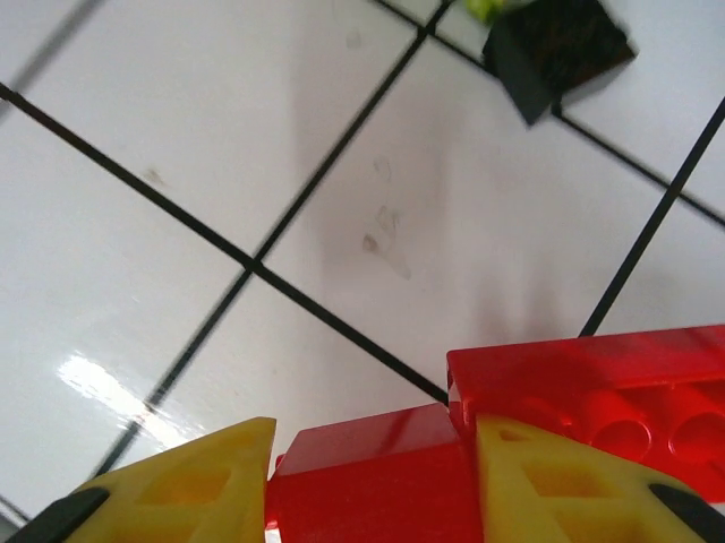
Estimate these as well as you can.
When you look at this photo, can you tell me which of the two, point 102,140 or point 660,382, is positioned farther away from the camera that took it?
[1] point 102,140
[2] point 660,382
1
How far is point 255,353 from point 181,361?
[1] 0.023 m
[2] 0.044 m
1
Checking: how far is point 386,503 from my camera right now?
[1] 0.146 m
[2] 0.078 m
2
In the actual world, point 301,157 is how far from point 102,140?
[1] 0.208 m
[2] 0.066 m
[3] 0.117 m
[4] 0.037 m
2
So which is further, point 301,157 or point 676,431?
[1] point 301,157
[2] point 676,431
1
Estimate the camera's range to point 255,353.
[1] 0.065 m
[2] 0.138 m
2
What is the true 3D distance from point 386,503 to point 676,431?
[1] 0.043 m
[2] 0.065 m
[3] 0.098 m
2
Find the depth of point 181,361.
[1] 0.199 m
[2] 0.137 m
2
